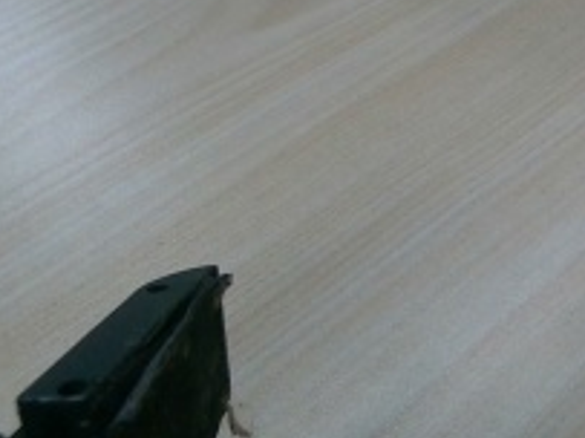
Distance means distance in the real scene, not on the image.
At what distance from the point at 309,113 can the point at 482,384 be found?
9.7 cm

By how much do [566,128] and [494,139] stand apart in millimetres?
21

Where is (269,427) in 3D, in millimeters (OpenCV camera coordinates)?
(-4, 44, 133)

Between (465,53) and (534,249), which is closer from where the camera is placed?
(534,249)

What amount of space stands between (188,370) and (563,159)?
0.393 ft

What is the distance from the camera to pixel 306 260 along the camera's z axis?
15.7cm

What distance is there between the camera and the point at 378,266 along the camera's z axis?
0.499 feet

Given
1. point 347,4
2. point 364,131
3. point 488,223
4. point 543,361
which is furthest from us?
point 347,4

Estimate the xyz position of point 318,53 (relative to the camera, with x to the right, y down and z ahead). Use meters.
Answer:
(0.009, -0.053, 0.206)

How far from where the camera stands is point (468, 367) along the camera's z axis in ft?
0.430

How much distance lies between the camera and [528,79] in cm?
18.2

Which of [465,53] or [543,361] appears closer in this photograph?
[543,361]

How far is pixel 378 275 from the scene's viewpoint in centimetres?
15.1

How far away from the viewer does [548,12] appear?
0.654 feet

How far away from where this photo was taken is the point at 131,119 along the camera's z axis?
202 millimetres

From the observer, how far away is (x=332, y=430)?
130mm

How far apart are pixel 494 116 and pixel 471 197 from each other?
0.031m

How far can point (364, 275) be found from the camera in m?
0.151

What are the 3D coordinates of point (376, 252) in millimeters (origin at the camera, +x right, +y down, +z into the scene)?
(21, 8, 155)

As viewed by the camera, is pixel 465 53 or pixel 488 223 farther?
pixel 465 53

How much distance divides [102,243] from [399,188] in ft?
0.257

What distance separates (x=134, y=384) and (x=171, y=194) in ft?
0.357

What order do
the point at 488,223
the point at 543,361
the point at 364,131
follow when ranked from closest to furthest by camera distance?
the point at 543,361 → the point at 488,223 → the point at 364,131
